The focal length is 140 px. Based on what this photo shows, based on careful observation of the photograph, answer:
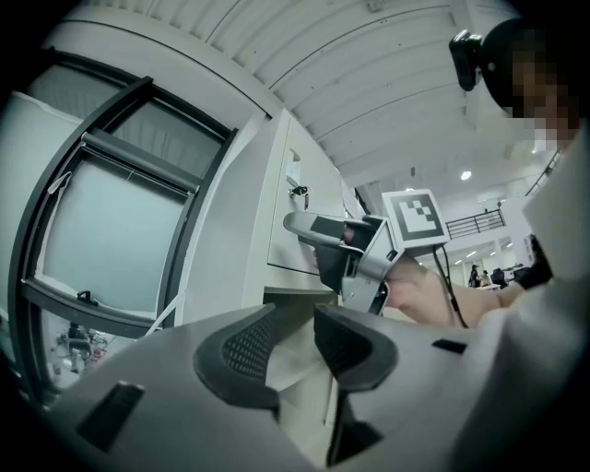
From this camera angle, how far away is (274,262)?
19.8 centimetres

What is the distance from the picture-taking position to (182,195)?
696 mm

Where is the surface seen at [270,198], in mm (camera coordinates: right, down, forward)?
(-38, -59, 219)

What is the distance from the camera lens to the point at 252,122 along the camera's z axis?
0.831 m

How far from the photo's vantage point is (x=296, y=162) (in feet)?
1.009

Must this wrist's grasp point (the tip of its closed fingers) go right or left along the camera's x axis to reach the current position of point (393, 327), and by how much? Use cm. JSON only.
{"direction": "right", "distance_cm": 4.7}

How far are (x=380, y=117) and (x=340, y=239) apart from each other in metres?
1.685

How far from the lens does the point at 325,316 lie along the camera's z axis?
9.3 centimetres

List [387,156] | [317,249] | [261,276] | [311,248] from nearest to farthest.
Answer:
[261,276] → [317,249] → [311,248] → [387,156]

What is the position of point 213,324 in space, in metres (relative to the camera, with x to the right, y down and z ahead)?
(-0.048, 0.053, 0.068)

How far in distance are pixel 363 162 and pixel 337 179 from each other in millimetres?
1334

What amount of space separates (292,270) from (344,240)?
0.106 metres

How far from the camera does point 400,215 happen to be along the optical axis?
0.399ft

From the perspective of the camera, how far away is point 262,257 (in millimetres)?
184

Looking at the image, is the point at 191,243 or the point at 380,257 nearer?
the point at 380,257

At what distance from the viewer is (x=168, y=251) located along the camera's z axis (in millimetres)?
583

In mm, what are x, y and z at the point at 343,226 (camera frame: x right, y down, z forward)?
(55, -10, 151)

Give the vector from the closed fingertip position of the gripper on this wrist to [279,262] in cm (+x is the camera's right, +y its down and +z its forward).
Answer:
(-2.9, -1.2, 9.6)

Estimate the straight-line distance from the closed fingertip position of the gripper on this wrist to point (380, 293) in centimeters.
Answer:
9.5

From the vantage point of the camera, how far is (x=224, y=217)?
296 millimetres

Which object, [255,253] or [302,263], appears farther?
[302,263]

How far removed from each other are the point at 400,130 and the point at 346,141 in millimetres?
635

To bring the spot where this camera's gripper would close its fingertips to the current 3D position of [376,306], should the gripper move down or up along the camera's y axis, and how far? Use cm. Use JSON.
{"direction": "down", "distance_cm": 2.9}

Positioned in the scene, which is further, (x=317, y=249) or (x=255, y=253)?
(x=317, y=249)

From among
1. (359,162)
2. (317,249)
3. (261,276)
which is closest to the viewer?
(261,276)

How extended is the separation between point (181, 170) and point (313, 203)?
0.868m

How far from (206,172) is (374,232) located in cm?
101.8
